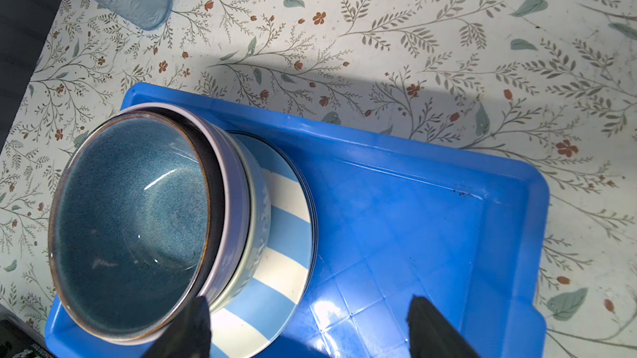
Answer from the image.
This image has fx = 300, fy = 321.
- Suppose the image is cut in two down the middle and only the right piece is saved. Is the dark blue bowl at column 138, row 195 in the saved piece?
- no
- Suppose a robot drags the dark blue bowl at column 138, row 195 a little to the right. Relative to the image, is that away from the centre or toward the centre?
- toward the centre
